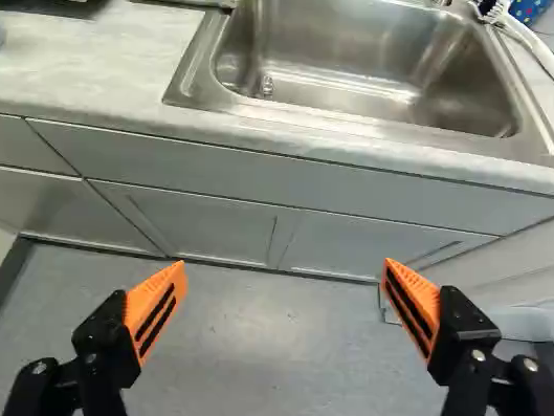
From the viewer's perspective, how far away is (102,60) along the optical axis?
1.265 feet

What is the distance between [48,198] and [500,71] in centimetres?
104.6

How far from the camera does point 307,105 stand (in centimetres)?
68.0

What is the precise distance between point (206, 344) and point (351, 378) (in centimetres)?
57.1

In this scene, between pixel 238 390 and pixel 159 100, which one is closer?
pixel 159 100

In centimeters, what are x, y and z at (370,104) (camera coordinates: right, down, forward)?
(26.5, -29.4, 70.7)

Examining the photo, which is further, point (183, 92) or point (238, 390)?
point (238, 390)

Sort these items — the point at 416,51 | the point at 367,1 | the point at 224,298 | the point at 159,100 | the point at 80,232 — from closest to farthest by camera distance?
1. the point at 159,100
2. the point at 367,1
3. the point at 416,51
4. the point at 80,232
5. the point at 224,298

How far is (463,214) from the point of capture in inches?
18.79

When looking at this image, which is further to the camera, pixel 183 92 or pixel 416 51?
pixel 416 51

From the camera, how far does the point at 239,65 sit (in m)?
0.545

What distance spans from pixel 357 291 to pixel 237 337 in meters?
0.545

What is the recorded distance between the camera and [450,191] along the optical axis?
0.410 metres

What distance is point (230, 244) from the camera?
0.810 metres

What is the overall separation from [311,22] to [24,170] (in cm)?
72.4

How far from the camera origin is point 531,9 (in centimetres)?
51.6

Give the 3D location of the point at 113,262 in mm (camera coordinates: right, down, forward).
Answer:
(-678, 227, 1048)

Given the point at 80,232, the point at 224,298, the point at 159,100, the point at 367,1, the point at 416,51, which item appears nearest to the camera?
the point at 159,100

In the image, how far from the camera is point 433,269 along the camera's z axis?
0.800 m

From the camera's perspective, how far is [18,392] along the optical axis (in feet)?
0.300

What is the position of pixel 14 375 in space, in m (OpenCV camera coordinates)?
(-0.913, 0.582, 0.846)

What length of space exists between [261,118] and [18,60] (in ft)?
1.244

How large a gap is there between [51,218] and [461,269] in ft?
4.012
